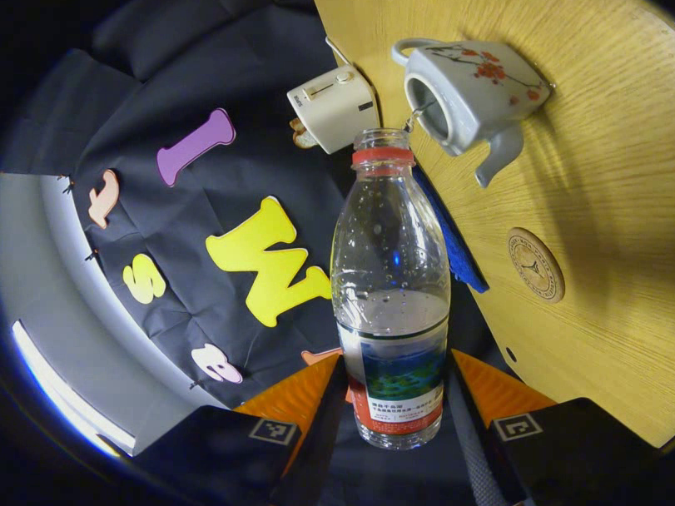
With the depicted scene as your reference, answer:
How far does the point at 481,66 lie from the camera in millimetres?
87

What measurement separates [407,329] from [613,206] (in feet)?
0.479

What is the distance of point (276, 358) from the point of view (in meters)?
0.842

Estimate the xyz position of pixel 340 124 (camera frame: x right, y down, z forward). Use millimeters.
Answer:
(-6, -277, 456)

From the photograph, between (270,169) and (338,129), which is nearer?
(338,129)

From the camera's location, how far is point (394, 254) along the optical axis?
10.0 centimetres

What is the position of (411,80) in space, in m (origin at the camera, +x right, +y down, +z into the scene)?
(0.037, -0.116, 0.121)

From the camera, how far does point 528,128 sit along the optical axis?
0.129m

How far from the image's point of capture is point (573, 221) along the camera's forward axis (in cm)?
13.6

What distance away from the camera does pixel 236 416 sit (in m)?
0.075

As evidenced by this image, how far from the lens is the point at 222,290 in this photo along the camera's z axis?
2.661ft

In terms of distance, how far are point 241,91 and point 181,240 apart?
0.563 meters

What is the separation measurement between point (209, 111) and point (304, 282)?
675mm

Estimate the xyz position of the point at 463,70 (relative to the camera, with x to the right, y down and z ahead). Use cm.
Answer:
(5.4, -10.2, 9.0)

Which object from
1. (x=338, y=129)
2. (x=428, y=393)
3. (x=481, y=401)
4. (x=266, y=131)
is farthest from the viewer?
(x=266, y=131)

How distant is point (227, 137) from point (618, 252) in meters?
0.832

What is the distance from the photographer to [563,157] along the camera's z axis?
0.113 meters

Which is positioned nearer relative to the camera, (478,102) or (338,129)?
(478,102)

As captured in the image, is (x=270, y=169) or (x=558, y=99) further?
(x=270, y=169)

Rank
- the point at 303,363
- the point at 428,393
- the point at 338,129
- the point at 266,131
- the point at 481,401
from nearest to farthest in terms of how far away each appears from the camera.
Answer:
the point at 481,401
the point at 428,393
the point at 338,129
the point at 266,131
the point at 303,363

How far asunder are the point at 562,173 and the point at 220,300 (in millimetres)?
927

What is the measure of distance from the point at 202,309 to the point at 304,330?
40.0 cm

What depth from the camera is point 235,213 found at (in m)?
0.717
